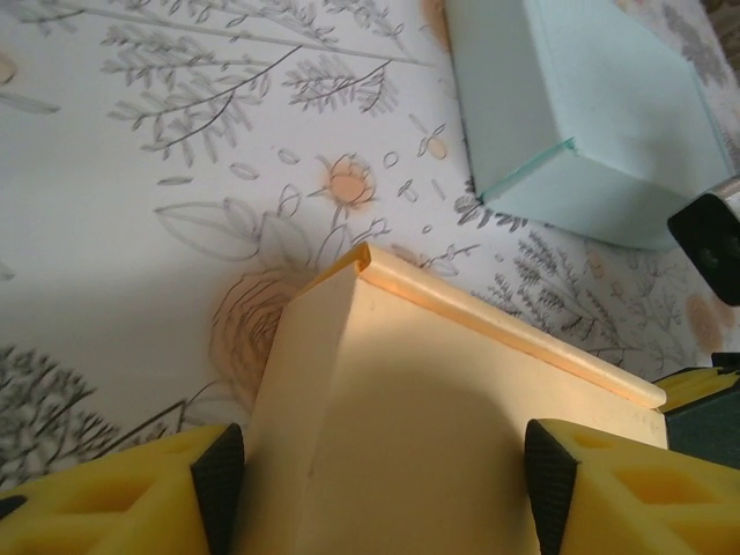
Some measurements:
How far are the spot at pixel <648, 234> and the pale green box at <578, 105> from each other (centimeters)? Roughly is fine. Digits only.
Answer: 10
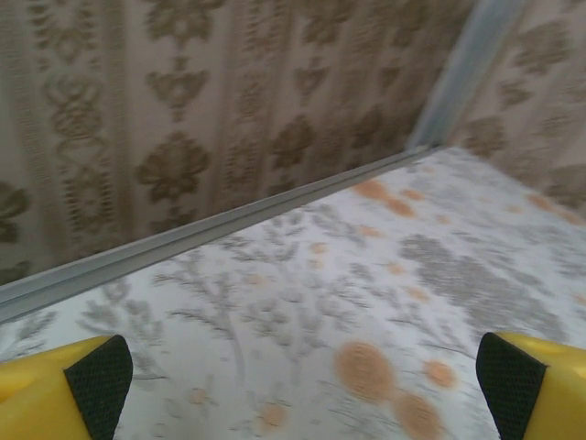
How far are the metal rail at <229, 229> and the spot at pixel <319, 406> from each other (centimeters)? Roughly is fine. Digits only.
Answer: 15
